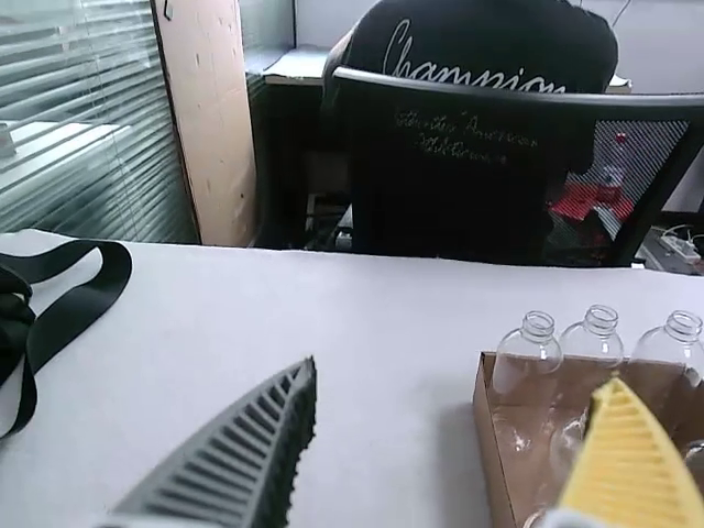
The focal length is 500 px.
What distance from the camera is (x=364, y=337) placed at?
0.482 metres

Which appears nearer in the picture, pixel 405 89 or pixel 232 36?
pixel 405 89

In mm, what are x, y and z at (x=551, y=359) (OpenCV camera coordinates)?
(125, 59, 312)

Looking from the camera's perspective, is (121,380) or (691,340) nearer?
(691,340)

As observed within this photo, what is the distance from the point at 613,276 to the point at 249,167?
1127 mm

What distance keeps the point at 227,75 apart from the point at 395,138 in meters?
0.748

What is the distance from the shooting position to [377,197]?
75.3 centimetres

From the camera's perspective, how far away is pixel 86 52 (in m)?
0.813

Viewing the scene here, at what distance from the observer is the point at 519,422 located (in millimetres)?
360

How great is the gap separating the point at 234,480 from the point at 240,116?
1.382 m

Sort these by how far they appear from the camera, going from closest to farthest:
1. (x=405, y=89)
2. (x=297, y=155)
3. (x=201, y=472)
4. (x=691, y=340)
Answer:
(x=201, y=472) < (x=691, y=340) < (x=405, y=89) < (x=297, y=155)

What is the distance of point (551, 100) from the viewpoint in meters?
0.606

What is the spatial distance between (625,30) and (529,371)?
229.4 cm

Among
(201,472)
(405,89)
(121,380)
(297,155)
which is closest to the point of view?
(201,472)

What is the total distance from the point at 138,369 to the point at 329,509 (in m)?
0.218

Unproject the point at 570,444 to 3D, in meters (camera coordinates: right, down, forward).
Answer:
(0.112, 0.092, 0.257)

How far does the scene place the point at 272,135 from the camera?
5.732ft

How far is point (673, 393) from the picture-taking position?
349 millimetres

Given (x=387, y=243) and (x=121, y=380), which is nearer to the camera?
(x=121, y=380)

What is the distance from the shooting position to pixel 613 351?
0.326 meters

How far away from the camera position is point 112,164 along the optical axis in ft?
2.956

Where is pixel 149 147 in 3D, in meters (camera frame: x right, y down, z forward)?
(-0.413, -0.238, 1.008)

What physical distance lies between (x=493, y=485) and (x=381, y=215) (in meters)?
0.507
